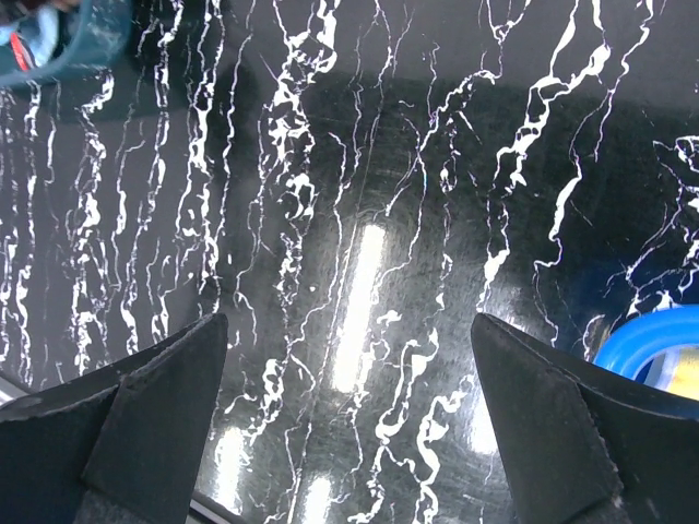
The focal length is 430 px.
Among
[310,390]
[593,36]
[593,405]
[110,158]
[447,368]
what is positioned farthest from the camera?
[110,158]

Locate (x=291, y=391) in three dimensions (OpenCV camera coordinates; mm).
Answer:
(-64, 128, 438)

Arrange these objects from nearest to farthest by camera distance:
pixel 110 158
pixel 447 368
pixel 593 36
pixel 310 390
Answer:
pixel 593 36 < pixel 447 368 < pixel 310 390 < pixel 110 158

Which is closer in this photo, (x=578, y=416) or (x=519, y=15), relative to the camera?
(x=578, y=416)

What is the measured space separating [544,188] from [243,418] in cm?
37.9

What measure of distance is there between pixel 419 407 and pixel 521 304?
5.10 inches

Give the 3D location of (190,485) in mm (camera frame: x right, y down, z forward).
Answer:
(-45, 60, 116)

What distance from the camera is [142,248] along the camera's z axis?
1.646 feet

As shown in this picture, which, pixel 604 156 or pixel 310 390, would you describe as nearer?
pixel 604 156

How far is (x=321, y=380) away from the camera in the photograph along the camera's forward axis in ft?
1.383

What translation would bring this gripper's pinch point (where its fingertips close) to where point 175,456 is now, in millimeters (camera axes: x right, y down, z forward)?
(-42, 28, -45)

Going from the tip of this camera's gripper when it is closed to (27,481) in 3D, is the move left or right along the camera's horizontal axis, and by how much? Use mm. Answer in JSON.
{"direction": "left", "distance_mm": 44}

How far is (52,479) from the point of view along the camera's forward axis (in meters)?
0.063

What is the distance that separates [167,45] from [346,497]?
507 millimetres

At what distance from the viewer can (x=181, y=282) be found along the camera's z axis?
0.483m

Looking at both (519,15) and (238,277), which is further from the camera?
(238,277)

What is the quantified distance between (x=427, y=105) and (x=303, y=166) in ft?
0.415

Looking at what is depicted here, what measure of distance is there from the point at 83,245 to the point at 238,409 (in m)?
0.298

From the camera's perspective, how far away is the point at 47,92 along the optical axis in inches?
21.25

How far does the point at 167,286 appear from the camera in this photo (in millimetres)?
492

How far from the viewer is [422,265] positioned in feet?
1.205

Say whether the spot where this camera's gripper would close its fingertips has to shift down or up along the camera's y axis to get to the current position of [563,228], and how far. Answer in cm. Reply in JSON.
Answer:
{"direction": "up", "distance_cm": 4.8}

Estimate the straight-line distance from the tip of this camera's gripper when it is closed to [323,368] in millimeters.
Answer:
283

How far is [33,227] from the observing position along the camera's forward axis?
0.583 meters

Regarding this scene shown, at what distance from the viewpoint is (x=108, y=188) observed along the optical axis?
0.514 metres

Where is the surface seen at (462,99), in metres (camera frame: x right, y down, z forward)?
(0.086, -0.133, 0.339)

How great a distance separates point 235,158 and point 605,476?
1.386 ft
